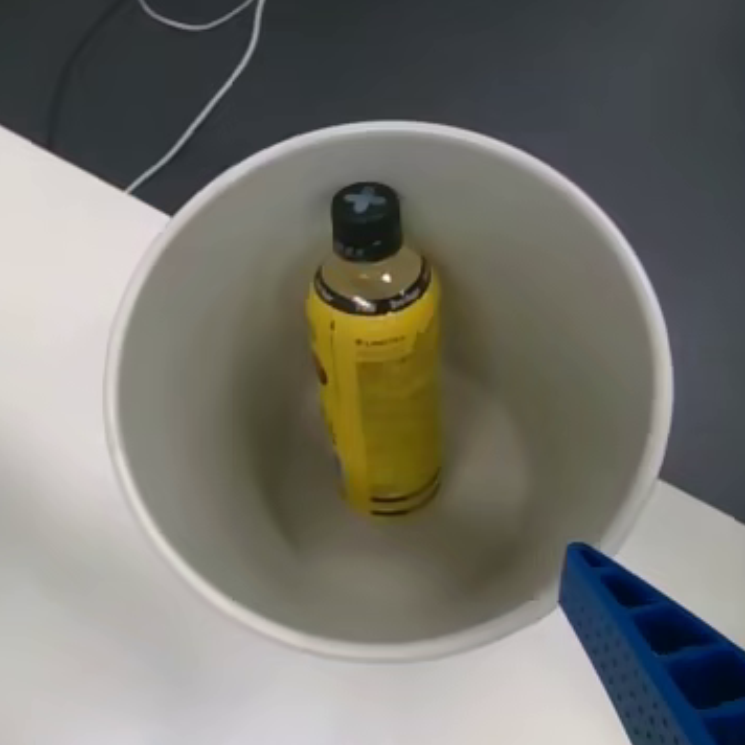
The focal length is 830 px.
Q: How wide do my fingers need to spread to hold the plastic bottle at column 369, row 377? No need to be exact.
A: 61 mm
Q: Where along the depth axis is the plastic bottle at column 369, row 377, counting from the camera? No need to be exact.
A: 388 mm
